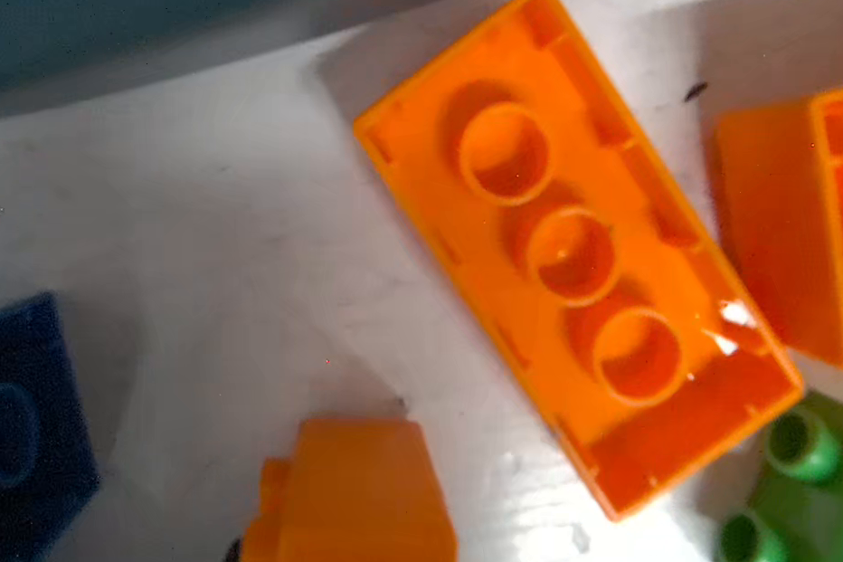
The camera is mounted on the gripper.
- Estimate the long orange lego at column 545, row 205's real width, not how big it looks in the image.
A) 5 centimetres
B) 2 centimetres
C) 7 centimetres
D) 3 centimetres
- D)
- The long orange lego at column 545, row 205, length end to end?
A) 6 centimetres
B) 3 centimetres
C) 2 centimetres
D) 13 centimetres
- A)
